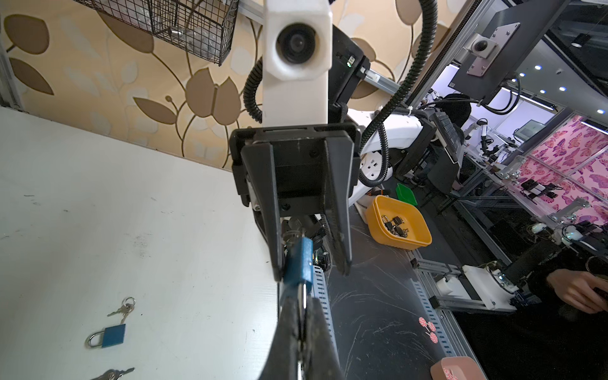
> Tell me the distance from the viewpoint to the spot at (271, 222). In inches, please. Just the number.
4.5
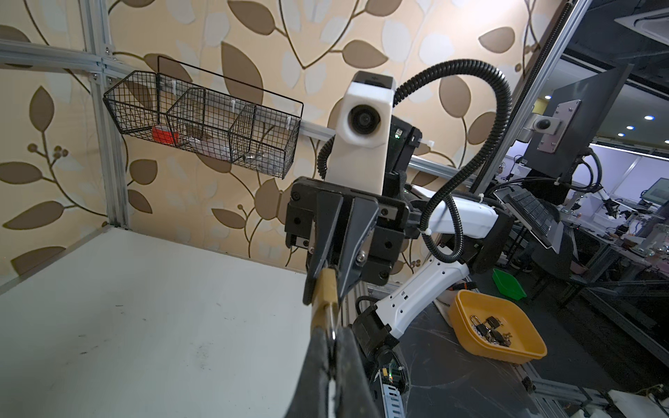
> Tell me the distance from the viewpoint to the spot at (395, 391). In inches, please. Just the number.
20.2
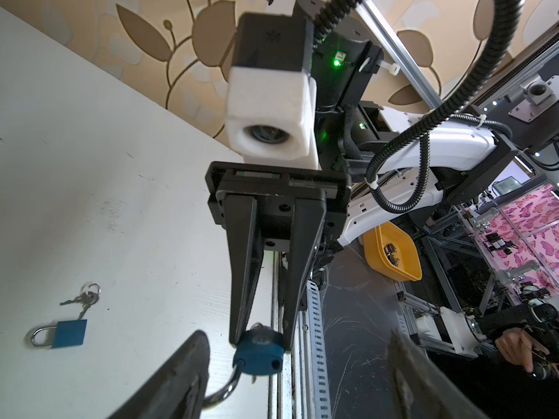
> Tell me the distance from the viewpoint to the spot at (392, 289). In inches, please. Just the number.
30.0
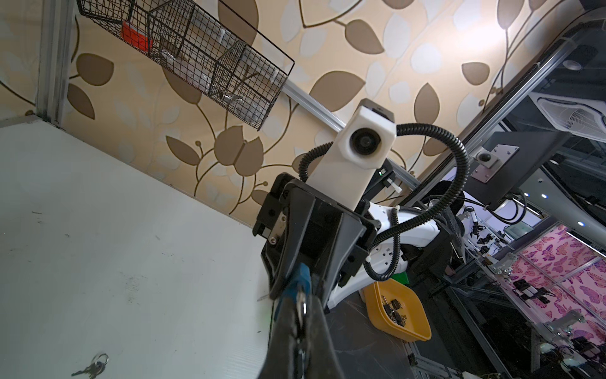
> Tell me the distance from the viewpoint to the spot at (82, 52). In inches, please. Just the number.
21.0
